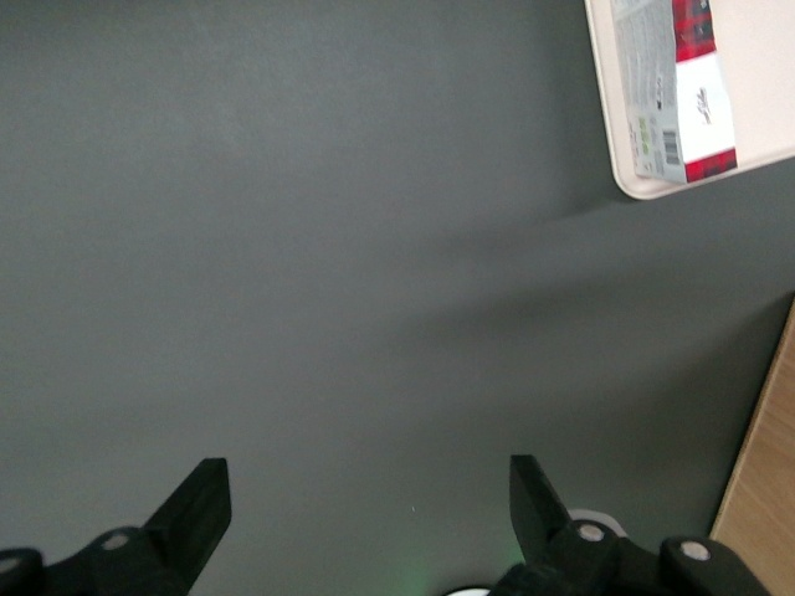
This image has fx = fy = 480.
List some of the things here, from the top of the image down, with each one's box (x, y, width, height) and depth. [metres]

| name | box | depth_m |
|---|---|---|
| beige plastic tray | [585, 0, 210, 200] | 0.401 |
| white and red box | [611, 0, 126, 183] | 0.347 |

